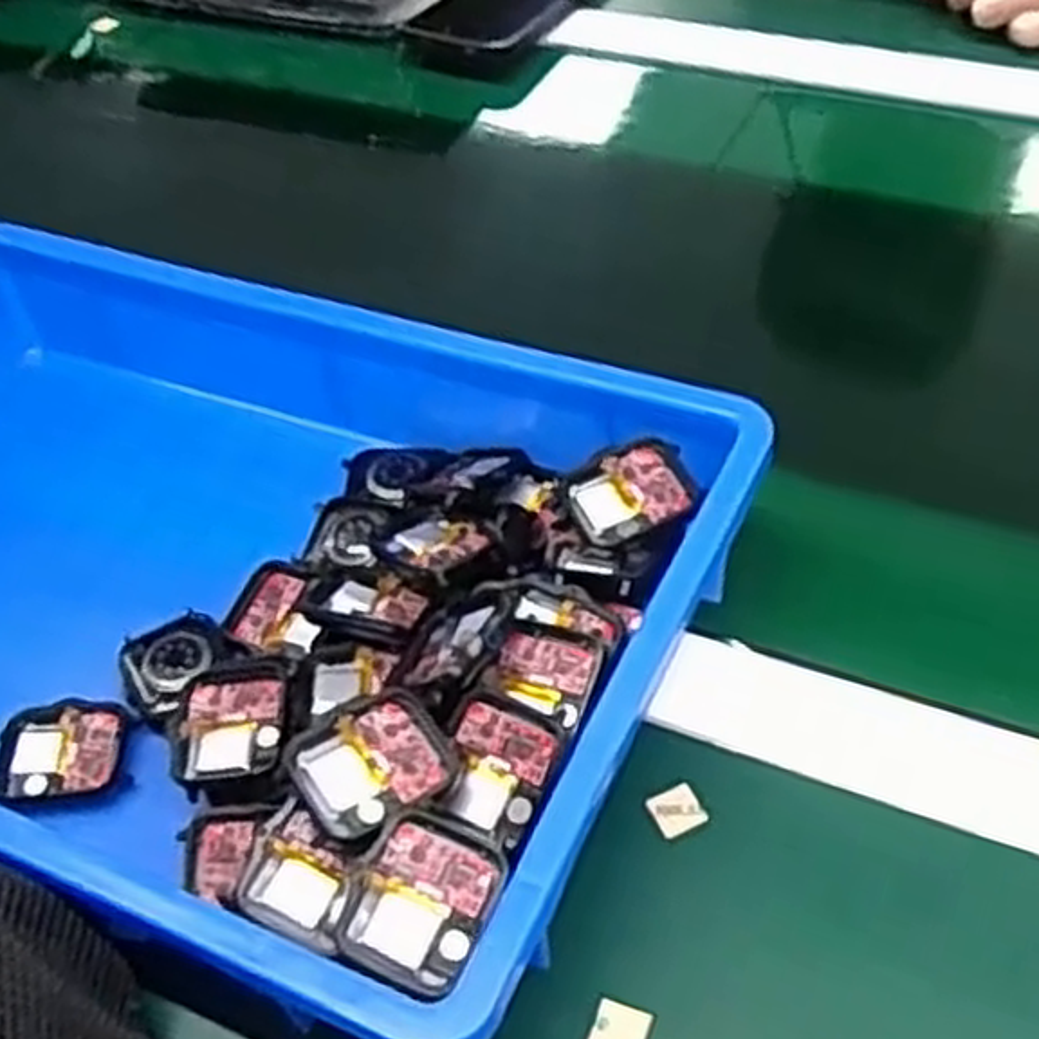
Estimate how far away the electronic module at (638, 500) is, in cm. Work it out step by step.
Opposite edges: (570, 518), (683, 466)
Physical span ≈ 4.3 cm
Apparent span = √((683 − 570)² + (518 − 466)²) = 124 px
Focal length ≈ 1270 px
Distance = focal length × physical span ÷ apparent span = 1270 × 4.3 ÷ 124 = 44.0 cm
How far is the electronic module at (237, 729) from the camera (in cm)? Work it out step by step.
Opposite edges: (230, 662), (230, 799)
Physical span ≈ 4.5 cm
Apparent span = 799 − 662 = 137 px
Distance = focal length × physical span ÷ apparent span = 1270 × 4.5 ÷ 137 = 41.7 cm
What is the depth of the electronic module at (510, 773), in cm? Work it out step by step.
Opposite edges: (522, 706), (469, 827)
Physical span ≈ 3.8 cm
Apparent span = √((522 − 469)² + (827 − 706)²) = 132 px
Distance = focal length × physical span ÷ apparent span = 1270 × 3.8 ÷ 132 = 36.6 cm
